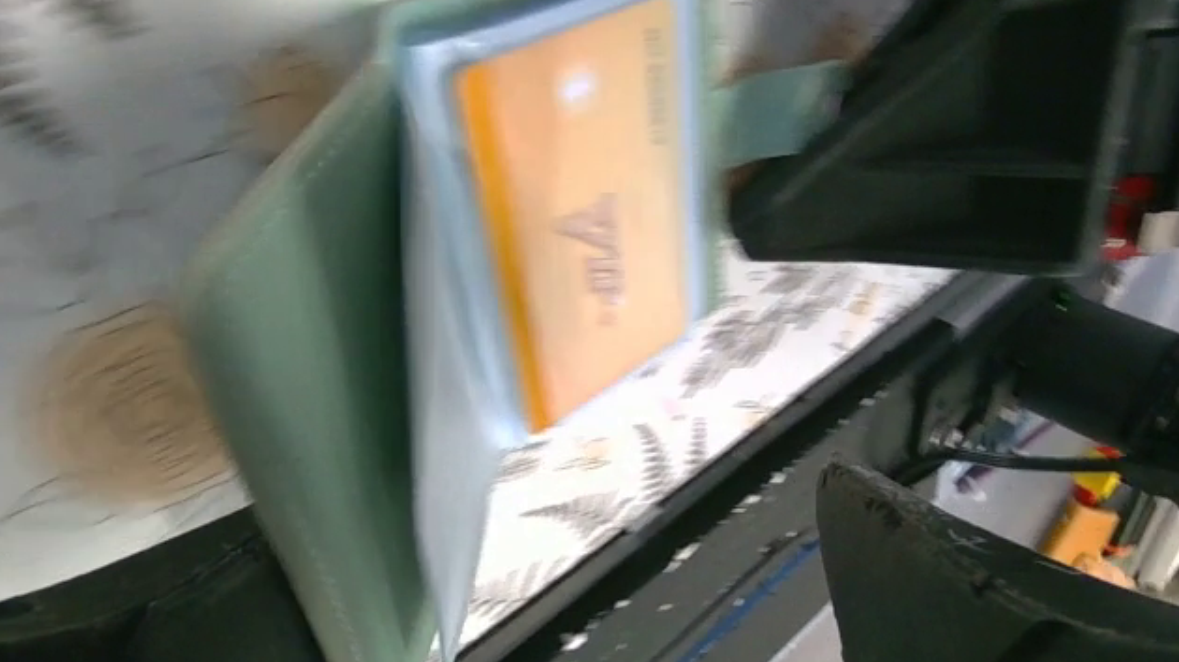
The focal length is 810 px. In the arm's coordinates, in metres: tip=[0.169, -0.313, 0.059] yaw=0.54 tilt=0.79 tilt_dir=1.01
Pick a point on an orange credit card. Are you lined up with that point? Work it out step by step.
Orange credit card: at (571, 113)
Spot straight below the gripper: (505, 404)
Offset right in the picture ≈ 0.022 m
Offset up in the picture ≈ 0.056 m
Picture right, in the arm's axes = (cos(yaw), sin(yaw)) = (cos(0.54), sin(0.54)) = (0.858, 0.514)
Picture up, in the arm's axes = (-sin(yaw), cos(yaw)) = (-0.514, 0.858)
Move = offset right × picture right + offset up × picture up = 0.022 × (0.858, 0.514) + 0.056 × (-0.514, 0.858) = (-0.010, 0.059) m
Goal = tip + move = (0.169, -0.313) + (-0.010, 0.059) = (0.159, -0.254) m
Length of the move = √((-0.010)² + 0.059²) = 0.060 m
Lined up (within 0.02 m)? 0.060 ≥ 0.02, so no
